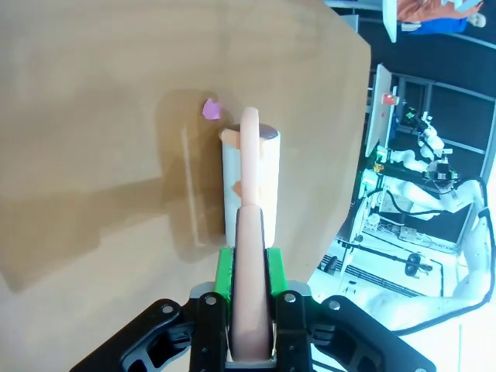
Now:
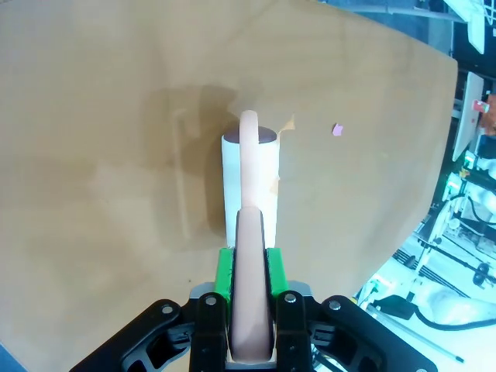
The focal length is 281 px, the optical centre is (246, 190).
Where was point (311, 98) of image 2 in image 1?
[148, 45]
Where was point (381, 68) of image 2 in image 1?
[280, 23]
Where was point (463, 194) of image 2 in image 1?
[381, 189]
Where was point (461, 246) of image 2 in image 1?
[384, 239]
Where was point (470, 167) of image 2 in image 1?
[383, 161]
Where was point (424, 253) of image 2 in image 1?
[347, 253]
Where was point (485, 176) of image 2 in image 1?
[400, 168]
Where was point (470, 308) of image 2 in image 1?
[416, 308]
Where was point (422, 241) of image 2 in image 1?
[343, 242]
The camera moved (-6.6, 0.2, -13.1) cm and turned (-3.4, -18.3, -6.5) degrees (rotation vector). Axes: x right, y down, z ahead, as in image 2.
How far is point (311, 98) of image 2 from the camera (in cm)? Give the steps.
In image 1: (148, 45)
Lens distortion: too large to triangulate
Depth ≈ 26.9 cm
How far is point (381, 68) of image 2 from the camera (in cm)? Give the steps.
In image 1: (280, 23)
Lens distortion: too large to triangulate
Depth ≈ 34.2 cm
